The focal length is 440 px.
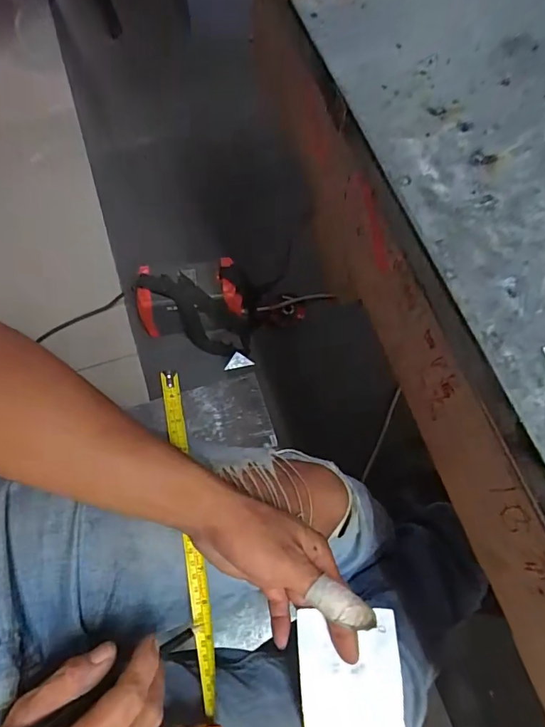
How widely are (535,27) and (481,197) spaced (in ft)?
0.538

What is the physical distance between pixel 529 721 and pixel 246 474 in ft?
2.261

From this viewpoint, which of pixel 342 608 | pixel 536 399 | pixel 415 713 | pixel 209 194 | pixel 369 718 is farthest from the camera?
pixel 209 194

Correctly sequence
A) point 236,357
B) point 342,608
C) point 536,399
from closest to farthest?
1. point 536,399
2. point 342,608
3. point 236,357

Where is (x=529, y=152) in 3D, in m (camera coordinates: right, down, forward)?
(0.157, -0.127, 0.312)

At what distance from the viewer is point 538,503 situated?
0.762ft

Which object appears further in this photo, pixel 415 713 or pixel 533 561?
pixel 415 713

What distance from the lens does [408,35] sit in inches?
14.38

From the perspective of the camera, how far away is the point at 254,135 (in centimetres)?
133.2

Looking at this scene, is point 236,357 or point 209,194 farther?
point 209,194

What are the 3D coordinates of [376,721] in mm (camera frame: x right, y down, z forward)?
(75, 264, 301)

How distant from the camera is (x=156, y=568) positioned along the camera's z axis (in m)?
0.326

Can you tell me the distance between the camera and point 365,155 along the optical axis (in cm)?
33.3

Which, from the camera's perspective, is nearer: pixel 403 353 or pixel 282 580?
pixel 282 580

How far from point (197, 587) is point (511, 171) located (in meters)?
0.359

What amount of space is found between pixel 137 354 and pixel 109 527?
69.8cm

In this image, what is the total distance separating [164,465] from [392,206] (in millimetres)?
233

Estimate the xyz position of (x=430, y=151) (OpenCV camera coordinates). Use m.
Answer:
(0.097, -0.129, 0.311)

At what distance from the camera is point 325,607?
0.273m

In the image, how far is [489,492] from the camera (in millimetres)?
275

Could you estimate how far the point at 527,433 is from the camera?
233mm

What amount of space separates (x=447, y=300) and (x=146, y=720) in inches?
12.35

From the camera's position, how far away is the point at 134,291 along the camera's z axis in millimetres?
919
